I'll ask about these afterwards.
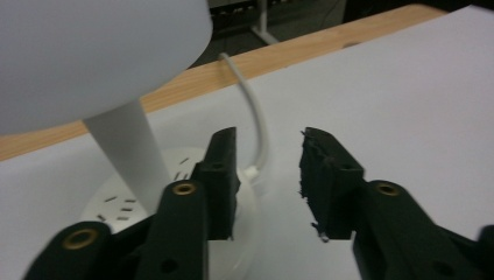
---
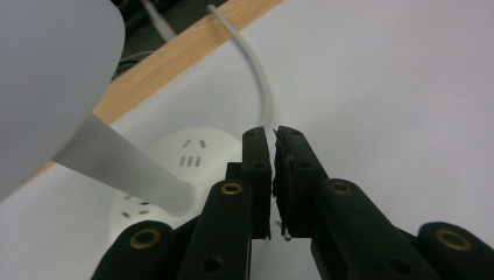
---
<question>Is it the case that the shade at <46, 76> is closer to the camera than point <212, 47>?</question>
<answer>yes</answer>
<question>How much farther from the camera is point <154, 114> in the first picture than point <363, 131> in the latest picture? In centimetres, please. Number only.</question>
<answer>8.7</answer>
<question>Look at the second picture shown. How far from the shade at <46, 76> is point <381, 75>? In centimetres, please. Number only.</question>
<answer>21.8</answer>
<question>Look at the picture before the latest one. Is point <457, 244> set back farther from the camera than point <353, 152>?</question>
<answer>no</answer>
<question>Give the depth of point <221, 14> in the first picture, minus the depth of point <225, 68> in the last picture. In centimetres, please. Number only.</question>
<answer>141.5</answer>
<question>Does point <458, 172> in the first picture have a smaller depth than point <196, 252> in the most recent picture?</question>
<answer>no</answer>
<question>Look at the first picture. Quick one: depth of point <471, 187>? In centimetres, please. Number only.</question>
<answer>20.2</answer>
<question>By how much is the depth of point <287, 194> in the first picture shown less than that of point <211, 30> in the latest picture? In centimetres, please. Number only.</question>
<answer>12.0</answer>
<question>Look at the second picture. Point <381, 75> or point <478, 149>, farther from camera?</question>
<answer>point <381, 75></answer>
